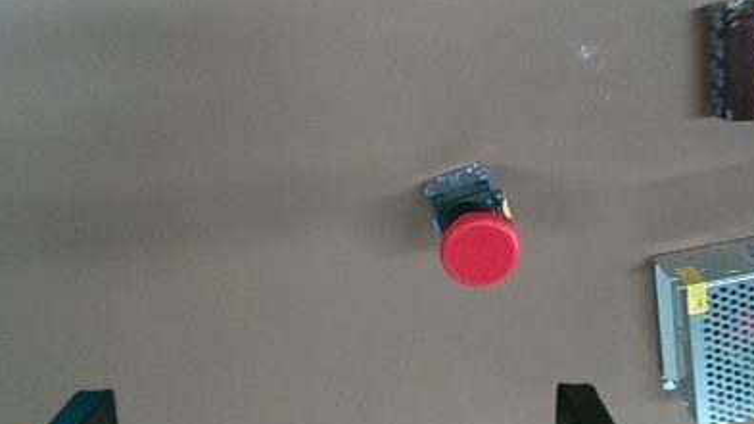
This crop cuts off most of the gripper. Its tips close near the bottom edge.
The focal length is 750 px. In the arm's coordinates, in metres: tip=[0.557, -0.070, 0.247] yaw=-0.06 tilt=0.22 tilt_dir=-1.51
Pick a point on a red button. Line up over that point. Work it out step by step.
Red button: pixel (482, 248)
Where the gripper would land: (354, 98)
Offset right in the image ≈ 0.059 m
Offset up in the image ≈ -0.056 m
Image right, in the arm's axes = (cos(yaw), sin(yaw)) = (cos(-0.06), sin(-0.06)) = (0.998, -0.060)
Image up, in the arm's axes = (-sin(yaw), cos(yaw)) = (0.060, 0.998)
Move = offset right · image right + offset up · image up = 0.059 · (0.998, -0.060) + (-0.056) · (0.060, 0.998) = (0.056, -0.059) m
Target = tip + move = (0.557, -0.070) + (0.056, -0.059) = (0.613, -0.129) m
Distance to move = √(0.056² + (-0.059)²) = 0.081 m
Lined up before moving (within 0.02 m)? 0.081 ≥ 0.02, so no
